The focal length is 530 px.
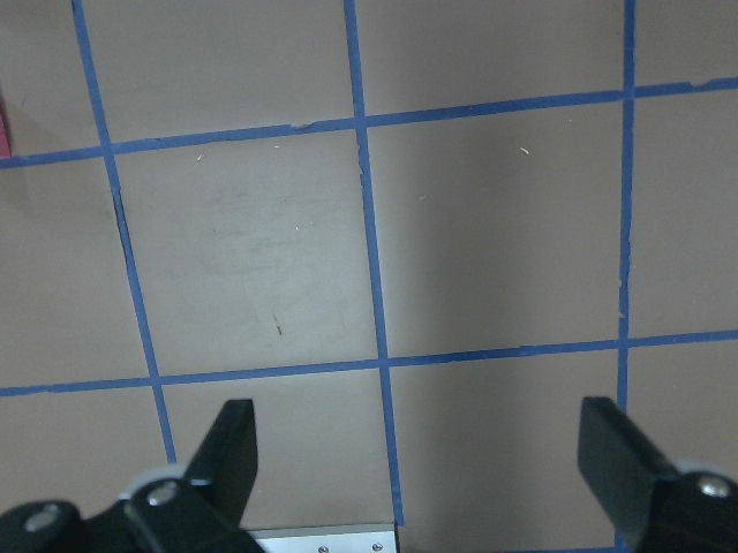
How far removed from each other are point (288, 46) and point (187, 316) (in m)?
0.274

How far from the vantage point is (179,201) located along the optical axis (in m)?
0.508

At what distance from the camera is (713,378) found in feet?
1.723

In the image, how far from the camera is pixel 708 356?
521mm

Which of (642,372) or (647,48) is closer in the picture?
(647,48)

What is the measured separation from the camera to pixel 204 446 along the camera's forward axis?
0.371ft

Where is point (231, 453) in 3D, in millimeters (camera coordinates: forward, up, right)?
(113, -38, -30)

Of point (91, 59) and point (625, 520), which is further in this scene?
point (91, 59)

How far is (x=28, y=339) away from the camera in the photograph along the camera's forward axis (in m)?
0.540

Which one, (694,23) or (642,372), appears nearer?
(694,23)

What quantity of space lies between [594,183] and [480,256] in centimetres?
12.3

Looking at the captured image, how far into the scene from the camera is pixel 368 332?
1.733ft

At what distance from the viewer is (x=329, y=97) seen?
1.591ft

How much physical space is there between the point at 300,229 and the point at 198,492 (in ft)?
1.377

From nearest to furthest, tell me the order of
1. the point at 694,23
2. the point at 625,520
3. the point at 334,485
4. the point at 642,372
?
1. the point at 625,520
2. the point at 694,23
3. the point at 642,372
4. the point at 334,485

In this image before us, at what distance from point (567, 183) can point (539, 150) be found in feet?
0.136

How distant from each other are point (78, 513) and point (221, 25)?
18.65 inches

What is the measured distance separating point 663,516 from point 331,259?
0.434 metres

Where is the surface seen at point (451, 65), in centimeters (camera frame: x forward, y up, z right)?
(47.7, 18.8, 6.9)

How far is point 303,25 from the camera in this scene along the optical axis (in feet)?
1.555

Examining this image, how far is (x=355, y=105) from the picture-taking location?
1.593 ft

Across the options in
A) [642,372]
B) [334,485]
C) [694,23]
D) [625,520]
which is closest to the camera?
[625,520]

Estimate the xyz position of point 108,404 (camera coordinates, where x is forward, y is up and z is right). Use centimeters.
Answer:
(55.2, -13.4, -27.5)
